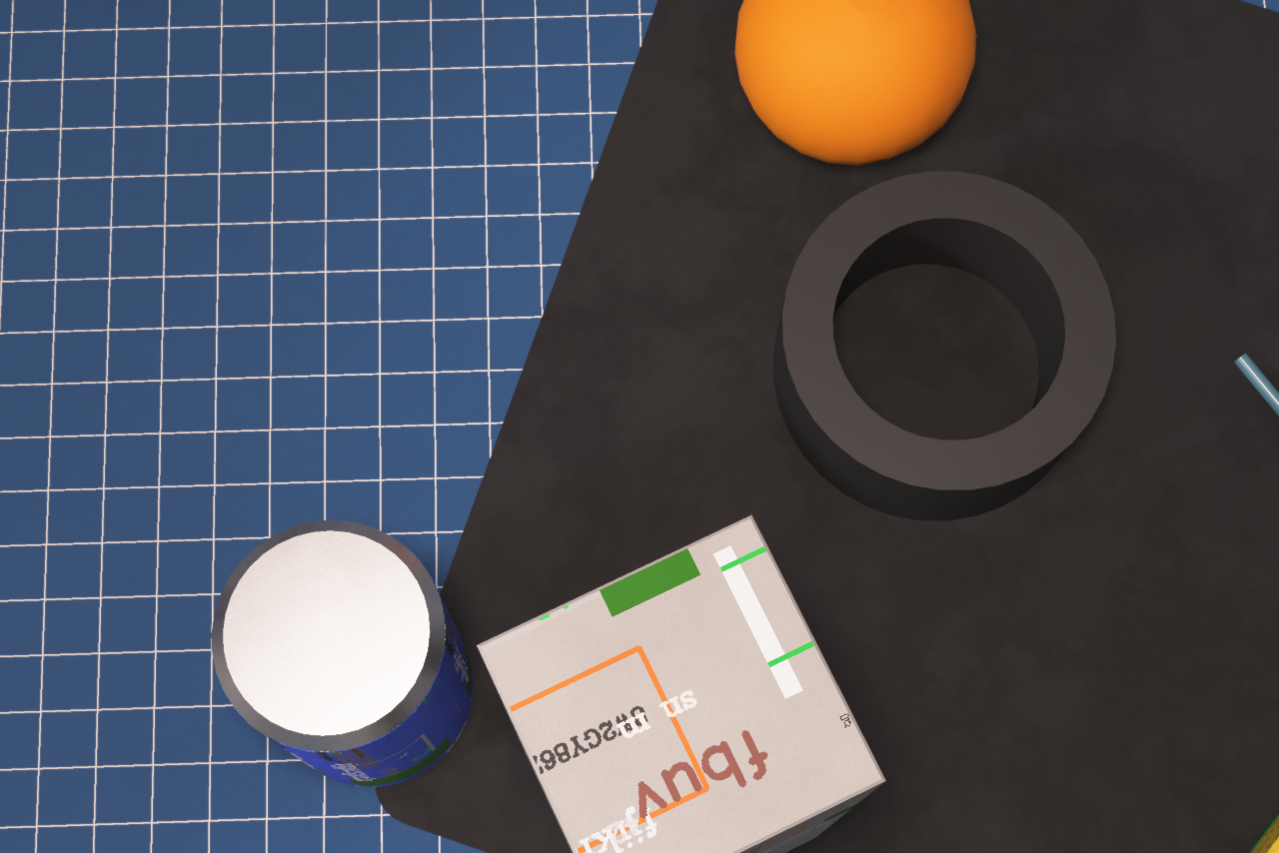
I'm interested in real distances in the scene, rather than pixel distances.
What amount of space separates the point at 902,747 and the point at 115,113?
35.6cm

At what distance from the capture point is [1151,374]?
762mm

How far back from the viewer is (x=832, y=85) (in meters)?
0.718

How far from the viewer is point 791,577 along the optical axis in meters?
0.744

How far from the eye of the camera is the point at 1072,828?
724 millimetres

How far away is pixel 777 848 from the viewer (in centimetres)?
63.2

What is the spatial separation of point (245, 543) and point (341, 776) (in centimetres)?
10.0

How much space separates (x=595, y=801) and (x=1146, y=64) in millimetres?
400

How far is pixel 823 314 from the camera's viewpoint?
2.352ft

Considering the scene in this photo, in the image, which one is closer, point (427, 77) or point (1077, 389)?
point (1077, 389)

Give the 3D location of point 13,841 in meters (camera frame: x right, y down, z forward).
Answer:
(-0.206, 0.137, 0.722)

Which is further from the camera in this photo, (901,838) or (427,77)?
(427,77)

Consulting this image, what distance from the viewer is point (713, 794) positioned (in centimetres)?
51.8

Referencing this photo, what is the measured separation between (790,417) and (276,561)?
0.200 m

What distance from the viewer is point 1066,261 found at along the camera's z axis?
0.722 m

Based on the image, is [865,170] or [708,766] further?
[865,170]

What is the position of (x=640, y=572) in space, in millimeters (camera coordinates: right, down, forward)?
(0, 35, 531)
